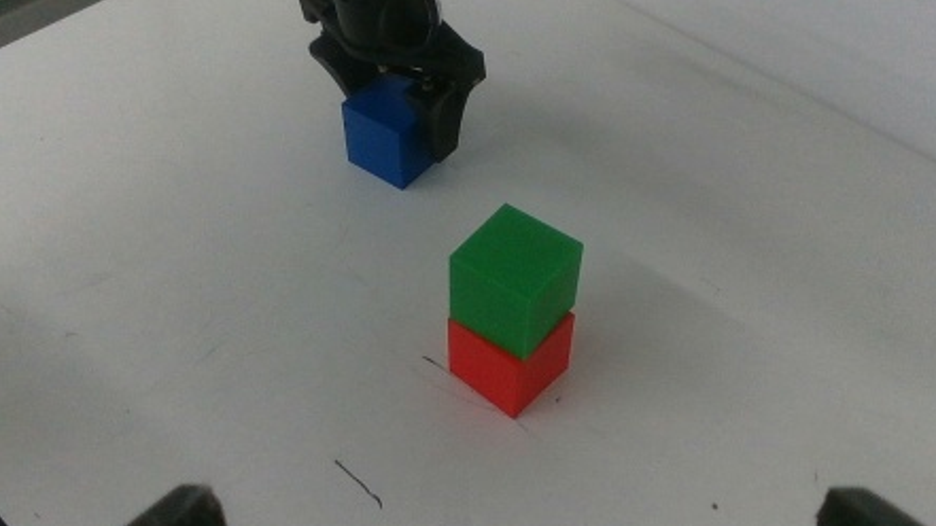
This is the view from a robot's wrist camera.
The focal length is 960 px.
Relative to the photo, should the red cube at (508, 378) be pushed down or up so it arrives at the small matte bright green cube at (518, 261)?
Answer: up
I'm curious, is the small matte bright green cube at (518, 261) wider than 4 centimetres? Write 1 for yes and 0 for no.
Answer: 1
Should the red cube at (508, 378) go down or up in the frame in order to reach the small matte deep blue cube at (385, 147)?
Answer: up
